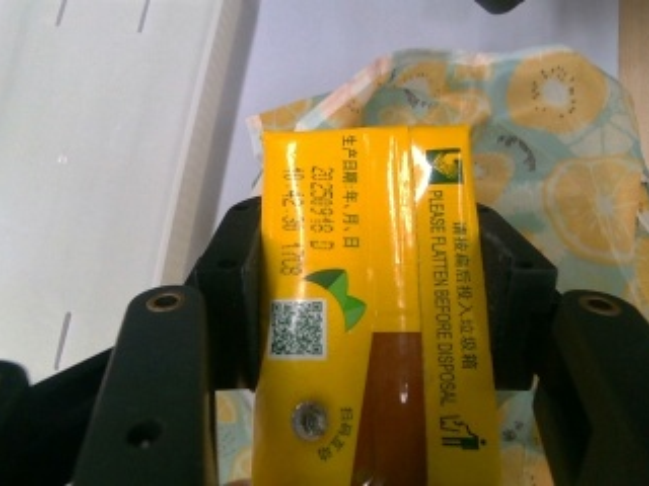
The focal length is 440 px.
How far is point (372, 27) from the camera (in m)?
0.297
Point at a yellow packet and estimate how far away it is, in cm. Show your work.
Location: (374, 410)
Edges: (264, 306), (485, 306)
Size in the image = 485 − 264 = 221 px
True size ≈ 4.4 cm
Distance from the camera = focal length × true size ÷ size in the image = 440 × 4.4 ÷ 221 = 8.8 cm
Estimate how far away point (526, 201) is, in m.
0.199
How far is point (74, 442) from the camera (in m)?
0.067
